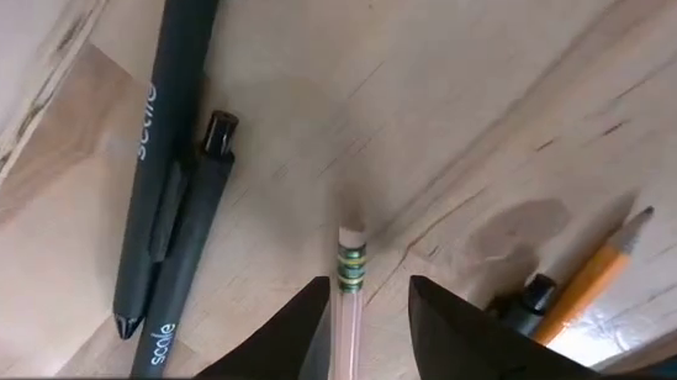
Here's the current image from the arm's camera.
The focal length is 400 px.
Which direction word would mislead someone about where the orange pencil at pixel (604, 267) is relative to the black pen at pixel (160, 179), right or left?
left
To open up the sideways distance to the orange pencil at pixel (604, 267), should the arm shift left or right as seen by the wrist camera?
left
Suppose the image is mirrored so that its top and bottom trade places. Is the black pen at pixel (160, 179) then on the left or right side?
left
